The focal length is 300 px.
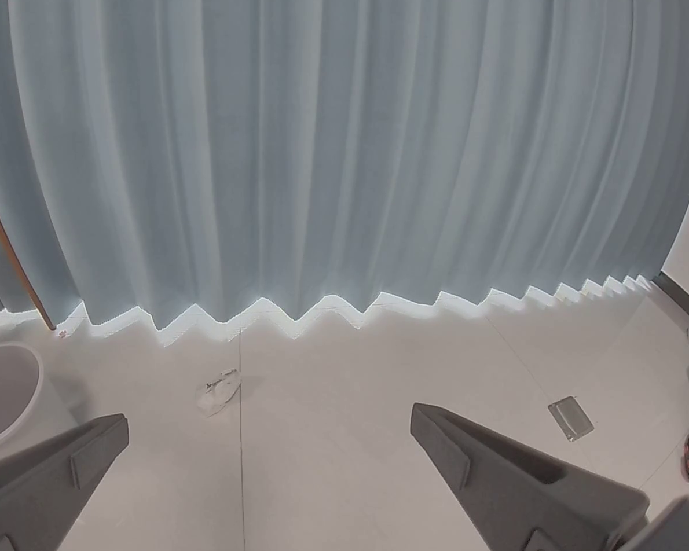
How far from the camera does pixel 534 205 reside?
84.8cm

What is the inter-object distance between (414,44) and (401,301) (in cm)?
71.4

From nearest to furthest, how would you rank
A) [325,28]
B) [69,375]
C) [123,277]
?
[325,28] → [69,375] → [123,277]

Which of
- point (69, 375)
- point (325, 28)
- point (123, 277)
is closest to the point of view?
point (325, 28)

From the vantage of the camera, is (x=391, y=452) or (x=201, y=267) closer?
(x=391, y=452)

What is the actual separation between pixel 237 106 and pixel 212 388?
0.579 meters

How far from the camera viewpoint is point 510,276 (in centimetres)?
99.3

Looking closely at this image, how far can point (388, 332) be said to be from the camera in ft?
2.829

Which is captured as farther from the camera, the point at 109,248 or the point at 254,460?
the point at 109,248

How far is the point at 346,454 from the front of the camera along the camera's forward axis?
1.827 feet

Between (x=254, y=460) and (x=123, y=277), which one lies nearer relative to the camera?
(x=254, y=460)

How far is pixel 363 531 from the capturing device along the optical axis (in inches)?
17.15

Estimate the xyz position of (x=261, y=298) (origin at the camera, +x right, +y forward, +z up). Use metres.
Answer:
(-0.245, 0.876, -0.070)

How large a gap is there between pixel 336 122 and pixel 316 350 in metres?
0.546

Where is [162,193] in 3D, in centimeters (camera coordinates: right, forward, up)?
(-40.5, 58.5, 19.0)

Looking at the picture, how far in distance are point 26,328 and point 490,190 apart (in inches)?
56.75

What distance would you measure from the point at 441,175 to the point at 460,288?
392 millimetres

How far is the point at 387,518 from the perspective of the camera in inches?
18.09

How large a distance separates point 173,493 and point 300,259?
0.566 m

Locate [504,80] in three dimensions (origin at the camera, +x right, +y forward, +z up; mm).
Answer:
(400, 615, 449)

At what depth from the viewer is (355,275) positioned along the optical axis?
2.744ft

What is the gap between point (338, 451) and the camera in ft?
1.832

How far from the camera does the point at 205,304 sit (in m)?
0.767
